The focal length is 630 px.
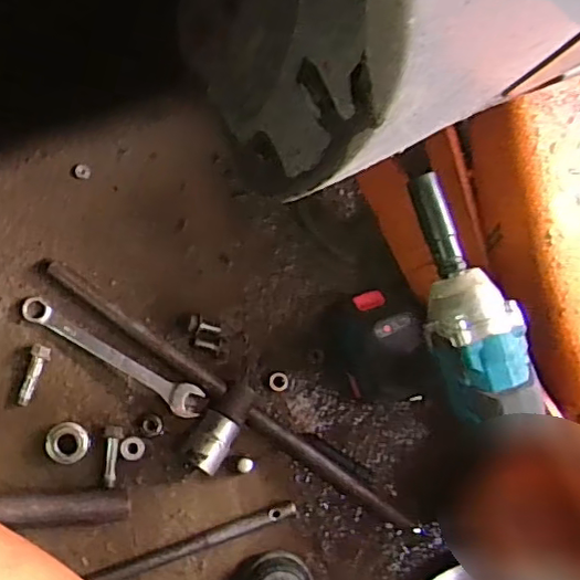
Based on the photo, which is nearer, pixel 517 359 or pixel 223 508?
pixel 517 359

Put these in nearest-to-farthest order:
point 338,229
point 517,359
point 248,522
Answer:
1. point 517,359
2. point 248,522
3. point 338,229

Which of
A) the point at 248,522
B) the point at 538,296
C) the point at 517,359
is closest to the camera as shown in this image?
the point at 517,359

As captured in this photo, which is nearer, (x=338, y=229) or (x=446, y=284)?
(x=446, y=284)

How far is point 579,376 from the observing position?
0.580m

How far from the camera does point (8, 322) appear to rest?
60.3 centimetres

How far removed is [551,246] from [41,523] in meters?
0.508

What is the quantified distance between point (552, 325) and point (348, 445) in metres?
0.231

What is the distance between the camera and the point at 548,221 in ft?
1.812

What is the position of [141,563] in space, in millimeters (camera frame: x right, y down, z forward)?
(-145, 268, 587)

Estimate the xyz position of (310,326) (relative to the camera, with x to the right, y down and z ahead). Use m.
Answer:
(0.020, 0.039, 0.680)

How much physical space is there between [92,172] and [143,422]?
0.266 meters

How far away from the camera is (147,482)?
61.5 cm

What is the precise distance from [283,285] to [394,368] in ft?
0.485

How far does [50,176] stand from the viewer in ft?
2.111

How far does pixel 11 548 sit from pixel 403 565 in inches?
19.31

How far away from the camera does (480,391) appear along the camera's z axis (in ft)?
1.575

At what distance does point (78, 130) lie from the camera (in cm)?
66.3

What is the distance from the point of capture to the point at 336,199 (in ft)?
2.406

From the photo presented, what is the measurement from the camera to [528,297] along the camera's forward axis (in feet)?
1.906

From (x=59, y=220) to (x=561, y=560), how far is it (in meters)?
0.691

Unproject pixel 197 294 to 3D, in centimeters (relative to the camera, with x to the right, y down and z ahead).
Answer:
(-10.1, 0.5, 67.3)

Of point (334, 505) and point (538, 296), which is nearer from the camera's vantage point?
point (538, 296)
